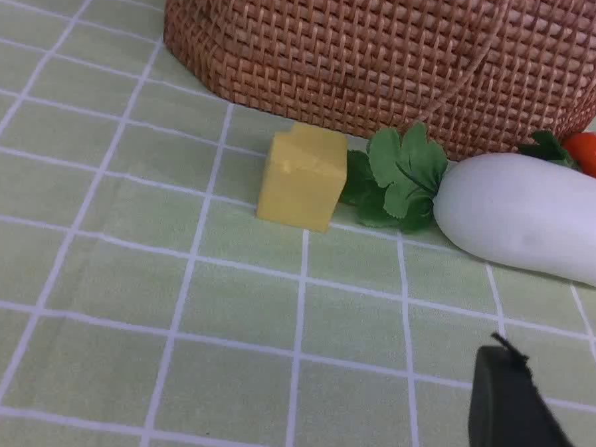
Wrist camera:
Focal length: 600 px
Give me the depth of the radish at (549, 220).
10.4 inches
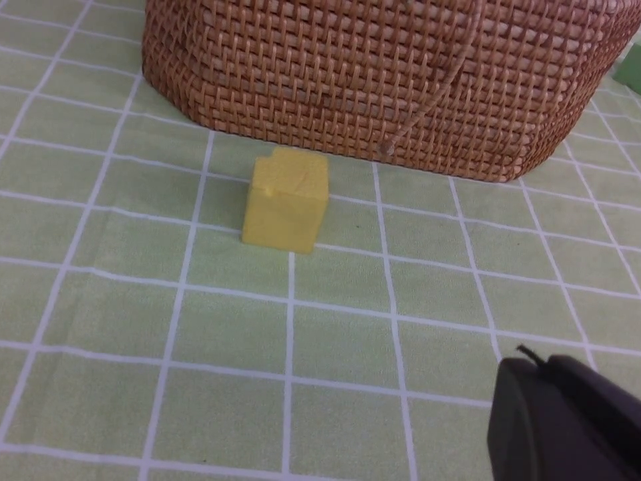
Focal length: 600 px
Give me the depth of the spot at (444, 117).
13.1 inches
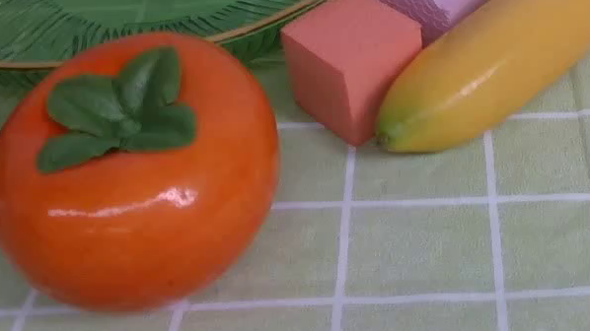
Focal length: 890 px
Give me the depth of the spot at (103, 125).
10.0 inches
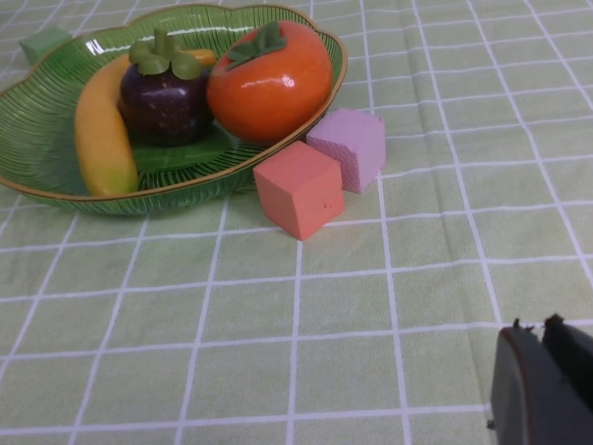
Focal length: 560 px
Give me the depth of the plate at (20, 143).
14.9 inches
